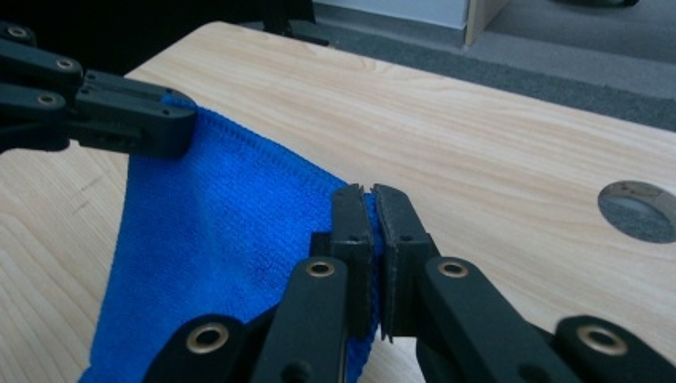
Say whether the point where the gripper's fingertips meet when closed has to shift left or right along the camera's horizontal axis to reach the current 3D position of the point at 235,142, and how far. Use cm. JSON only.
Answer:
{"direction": "left", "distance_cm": 4.8}

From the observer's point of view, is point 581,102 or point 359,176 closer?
point 359,176

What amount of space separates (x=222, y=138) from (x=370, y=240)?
0.087 m

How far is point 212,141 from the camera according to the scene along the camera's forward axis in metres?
0.141

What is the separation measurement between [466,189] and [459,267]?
202 millimetres

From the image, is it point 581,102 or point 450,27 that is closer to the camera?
point 581,102

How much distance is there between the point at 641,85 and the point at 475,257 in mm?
1282

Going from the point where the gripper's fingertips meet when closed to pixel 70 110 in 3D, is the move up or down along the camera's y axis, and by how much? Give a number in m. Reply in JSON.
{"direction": "up", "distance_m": 0.035}

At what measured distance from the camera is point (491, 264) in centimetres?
21.9

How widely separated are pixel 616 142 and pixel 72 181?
1.566 ft

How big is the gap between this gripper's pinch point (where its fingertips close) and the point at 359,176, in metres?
0.170

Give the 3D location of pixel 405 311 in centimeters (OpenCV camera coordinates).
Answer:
(1.5, 2.7, 7.7)

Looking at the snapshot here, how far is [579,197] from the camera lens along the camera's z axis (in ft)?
0.782

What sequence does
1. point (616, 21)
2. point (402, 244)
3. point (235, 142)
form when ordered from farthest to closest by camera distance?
1. point (616, 21)
2. point (235, 142)
3. point (402, 244)

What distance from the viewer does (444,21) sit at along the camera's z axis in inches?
53.37

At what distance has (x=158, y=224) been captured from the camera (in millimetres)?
153

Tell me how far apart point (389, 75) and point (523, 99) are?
5.08 inches

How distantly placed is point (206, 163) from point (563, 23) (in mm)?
1678

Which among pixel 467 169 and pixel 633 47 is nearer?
pixel 467 169

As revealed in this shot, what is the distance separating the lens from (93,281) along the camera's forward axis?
25.8 cm

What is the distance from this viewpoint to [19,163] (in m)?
0.366

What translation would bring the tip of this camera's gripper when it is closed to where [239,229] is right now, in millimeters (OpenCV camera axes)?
(-43, 7, 11)

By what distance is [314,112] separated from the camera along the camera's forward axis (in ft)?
1.117

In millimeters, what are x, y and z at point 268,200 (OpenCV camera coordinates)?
(-23, 3, 118)

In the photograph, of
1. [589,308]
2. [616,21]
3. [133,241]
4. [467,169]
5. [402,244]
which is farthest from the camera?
[616,21]

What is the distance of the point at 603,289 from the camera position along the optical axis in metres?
0.199

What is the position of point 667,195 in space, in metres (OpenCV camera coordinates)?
(0.220, 0.003, 0.229)
